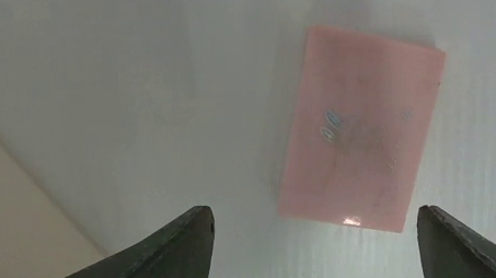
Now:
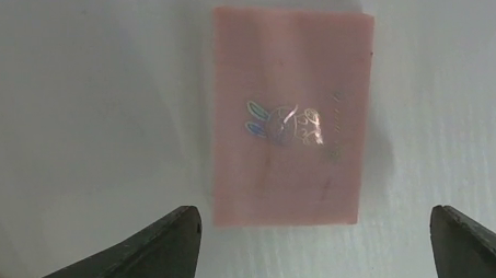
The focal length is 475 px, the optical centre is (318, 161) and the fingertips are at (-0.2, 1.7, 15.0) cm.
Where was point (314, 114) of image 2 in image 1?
[381, 129]
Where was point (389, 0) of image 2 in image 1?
[460, 39]
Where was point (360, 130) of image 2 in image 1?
[419, 150]
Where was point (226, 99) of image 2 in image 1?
[307, 105]
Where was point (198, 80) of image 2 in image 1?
[286, 86]
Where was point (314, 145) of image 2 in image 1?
[376, 156]
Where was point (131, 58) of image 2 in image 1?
[232, 60]
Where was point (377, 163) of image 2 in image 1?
[427, 181]
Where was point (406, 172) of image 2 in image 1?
[451, 193]
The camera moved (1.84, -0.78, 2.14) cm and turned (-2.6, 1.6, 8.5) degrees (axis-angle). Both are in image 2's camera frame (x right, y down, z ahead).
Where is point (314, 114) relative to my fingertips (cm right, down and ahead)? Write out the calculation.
Same point in image 1: (381, 129)
Lens distortion: small
Corrected for the turn = (381, 129) rotated by (2.6, -1.6, -8.5) degrees = (361, 99)
Shift in x = 361 − 314 = 47 px
Pixels from centre = 361 − 318 = 43 px
Depth = (focal length × move right − pixels from centre × move ahead) / shift = (475 × 1.84 − 43 × 2.14) / 47 = (874 − 92.02) / 47 = 781.98 / 47 = 16.6 cm
Right of the camera = (x − centre x) × depth / focal length = (314 − 318) × 16.6 / 475 = -0.1 cm
Down from the camera = (y − centre y) × depth / focal length = (114 − 161) × 16.6 / 475 = -1.6 cm
From the fingertips = (right, down, depth) − fingertips = (-0.1, -1.6, 16.6) − (-0.2, 1.7, 15.0) = (0.1, -3.3, 1.6) cm
If I closed now, would that point be between the fingertips? no
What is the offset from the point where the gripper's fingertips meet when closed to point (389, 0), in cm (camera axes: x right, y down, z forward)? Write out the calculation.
Same point in image 1: (460, 39)
Lens distortion: small
Corrected for the turn = (460, 39) rotated by (2.6, -1.6, -8.5) degrees = (426, -2)
Shift in x = 426 − 389 = 37 px
Pixels from centre = 426 − 318 = 108 px
Depth = (focal length × move right − pixels from centre × move ahead) / shift = (475 × 1.84 − 108 × 2.14) / 37 = (874 − 231.12) / 37 = 642.88 / 37 = 17.4 cm
Right of the camera = (x − centre x) × depth / focal length = (389 − 318) × 17.4 / 475 = 2.6 cm
Down from the camera = (y − centre y) × depth / focal length = (0 − 161) × 17.4 / 475 = -5.9 cm
From the fingertips = (right, down, depth) − fingertips = (2.6, -5.9, 17.4) − (-0.2, 1.7, 15.0) = (2.8, -7.6, 2.4) cm
If I closed now, would that point be between the fingertips? no
